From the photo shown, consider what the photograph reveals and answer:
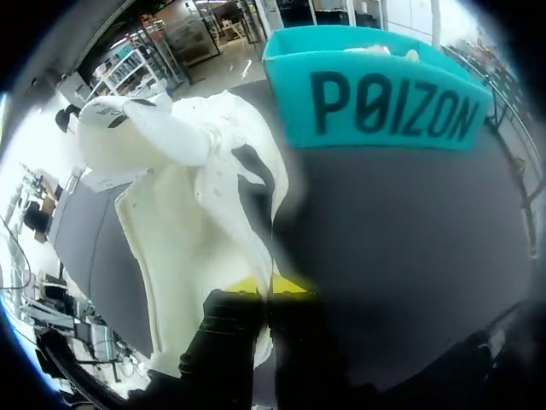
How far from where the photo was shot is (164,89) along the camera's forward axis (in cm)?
234.6

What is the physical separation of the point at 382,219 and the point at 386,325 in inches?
5.25

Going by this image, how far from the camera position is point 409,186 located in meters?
0.201

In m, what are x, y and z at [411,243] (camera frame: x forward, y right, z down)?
(0.170, 0.183, 0.046)

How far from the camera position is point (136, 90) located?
1540 millimetres

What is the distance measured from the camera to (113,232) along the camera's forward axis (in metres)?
0.340

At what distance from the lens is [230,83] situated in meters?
2.223

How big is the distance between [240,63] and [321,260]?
377.6 cm

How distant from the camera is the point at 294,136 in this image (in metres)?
0.258

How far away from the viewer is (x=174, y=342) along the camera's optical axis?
14.5 cm

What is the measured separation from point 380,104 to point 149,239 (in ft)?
1.049

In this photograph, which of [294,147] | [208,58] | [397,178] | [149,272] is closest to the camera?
[149,272]

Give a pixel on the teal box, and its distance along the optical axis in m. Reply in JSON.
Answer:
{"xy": [384, 102], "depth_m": 0.170}

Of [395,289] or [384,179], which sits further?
[384,179]

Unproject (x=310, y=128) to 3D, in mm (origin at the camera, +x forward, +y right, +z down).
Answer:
(239, 62, -115)

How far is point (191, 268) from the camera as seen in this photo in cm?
17.1

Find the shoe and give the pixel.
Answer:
(197, 214)

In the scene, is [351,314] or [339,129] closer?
[351,314]

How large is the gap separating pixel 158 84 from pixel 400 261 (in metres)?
3.684
